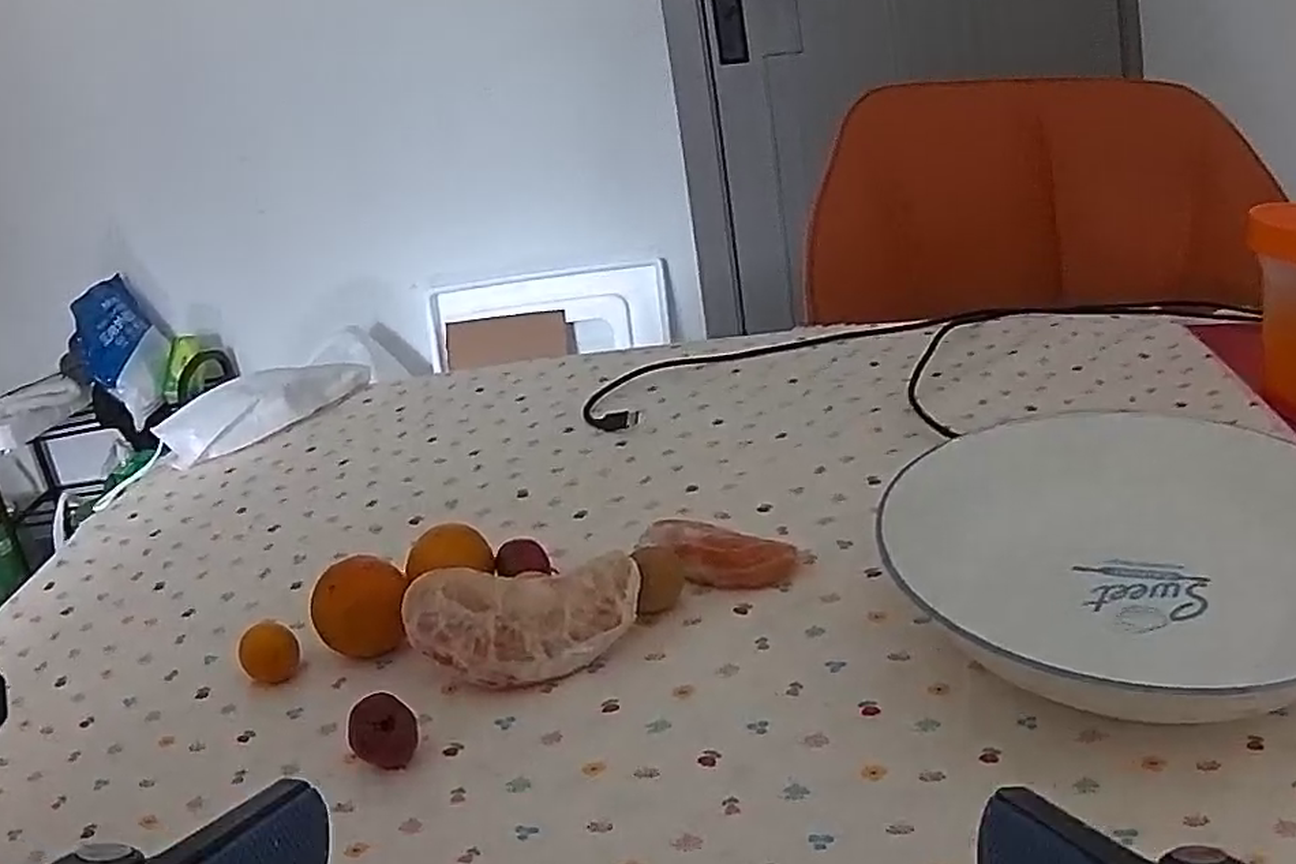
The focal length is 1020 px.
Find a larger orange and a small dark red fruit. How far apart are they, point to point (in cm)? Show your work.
Larger orange: at (358, 598), depth ≈ 39.0 cm
Small dark red fruit: at (381, 728), depth ≈ 33.5 cm
Gap across the image ≈ 4.8 cm
Depth gap = 39.0 - 33.5 = 5.5 cm
Distance = √(gap across the image² + depth gap²) = √(4.8² + 5.5²) = 7.3 cm
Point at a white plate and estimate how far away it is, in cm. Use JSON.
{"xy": [1131, 567], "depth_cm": 37.0}
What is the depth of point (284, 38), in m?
1.731
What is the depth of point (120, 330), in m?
1.851
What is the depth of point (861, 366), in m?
0.626
